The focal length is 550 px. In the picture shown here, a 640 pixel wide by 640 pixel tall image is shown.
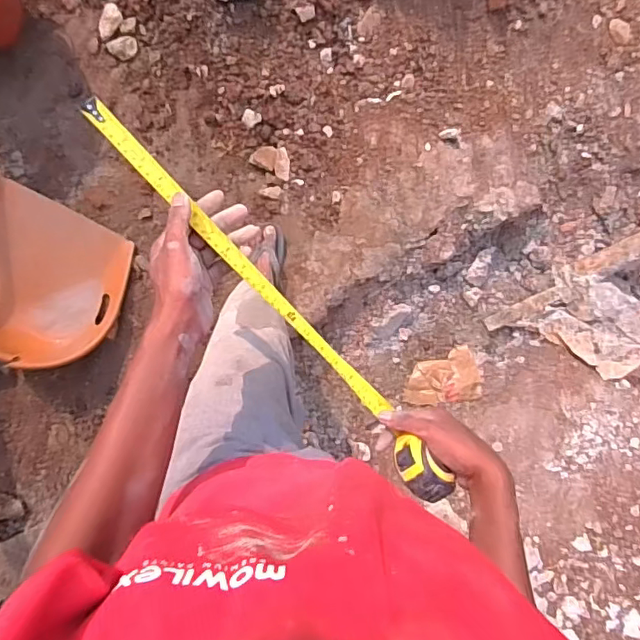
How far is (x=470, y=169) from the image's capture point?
1.434 meters

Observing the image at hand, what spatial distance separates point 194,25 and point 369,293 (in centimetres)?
79.3

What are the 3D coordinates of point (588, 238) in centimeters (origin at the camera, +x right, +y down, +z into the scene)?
(78.2, -23.7, 159.8)

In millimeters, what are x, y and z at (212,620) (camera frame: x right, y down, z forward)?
(-48, 135, 247)

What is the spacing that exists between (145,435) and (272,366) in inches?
12.77

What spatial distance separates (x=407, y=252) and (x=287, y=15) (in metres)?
0.650

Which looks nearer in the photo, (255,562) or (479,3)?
(255,562)

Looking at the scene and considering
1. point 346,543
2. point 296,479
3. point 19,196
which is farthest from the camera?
point 19,196

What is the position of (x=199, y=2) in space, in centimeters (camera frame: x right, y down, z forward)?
(-28.8, -76.0, 131.5)

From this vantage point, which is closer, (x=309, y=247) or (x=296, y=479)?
(x=296, y=479)

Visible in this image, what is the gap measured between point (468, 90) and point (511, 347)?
0.708 meters

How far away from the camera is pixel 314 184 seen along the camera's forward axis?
140.2cm

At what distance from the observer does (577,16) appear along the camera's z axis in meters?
1.451

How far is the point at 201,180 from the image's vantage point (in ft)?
4.577

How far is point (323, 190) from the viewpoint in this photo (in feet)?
4.620

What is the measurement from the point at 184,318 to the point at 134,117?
1047mm

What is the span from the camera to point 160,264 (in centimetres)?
52.8

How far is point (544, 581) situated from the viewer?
1420 millimetres

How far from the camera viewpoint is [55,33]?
4.456 ft

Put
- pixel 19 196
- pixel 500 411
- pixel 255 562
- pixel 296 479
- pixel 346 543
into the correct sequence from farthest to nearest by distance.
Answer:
pixel 500 411
pixel 19 196
pixel 296 479
pixel 346 543
pixel 255 562

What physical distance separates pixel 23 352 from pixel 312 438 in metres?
0.762

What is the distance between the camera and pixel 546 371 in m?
1.508

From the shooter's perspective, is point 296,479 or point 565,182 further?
point 565,182
